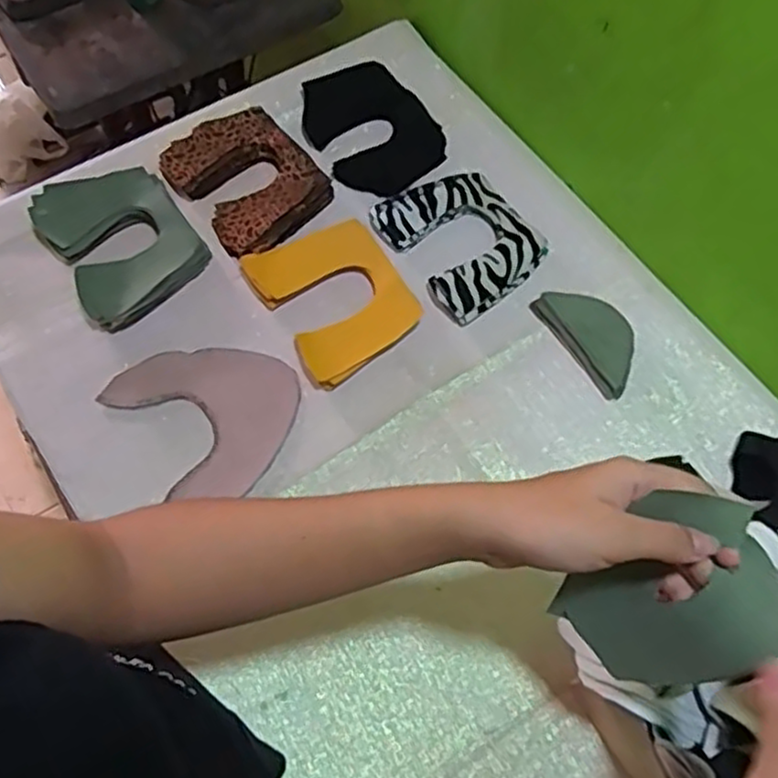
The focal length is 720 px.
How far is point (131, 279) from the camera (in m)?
0.70
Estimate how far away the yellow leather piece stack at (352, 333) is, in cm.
69.4
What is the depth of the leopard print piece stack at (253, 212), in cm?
75.2
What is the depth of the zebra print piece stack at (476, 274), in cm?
72.6
